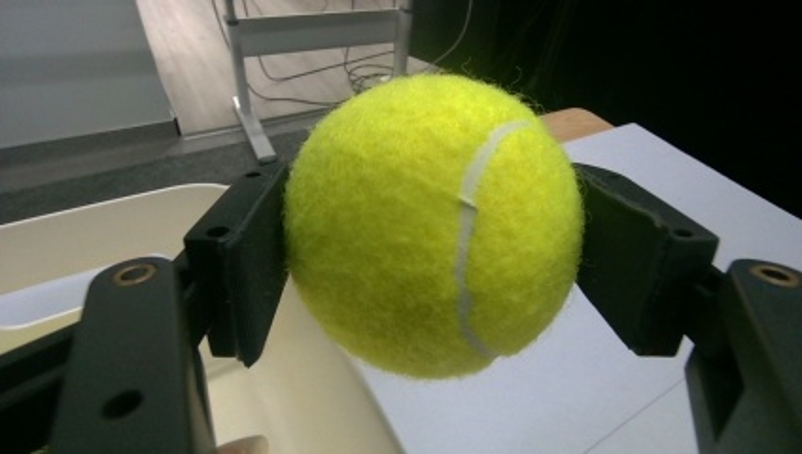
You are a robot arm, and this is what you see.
* **the tennis ball at pixel column 432, row 222 width estimate (inches):** 2.6
* **depth reading for the tennis ball at pixel column 432, row 222 (inches):** 3.1
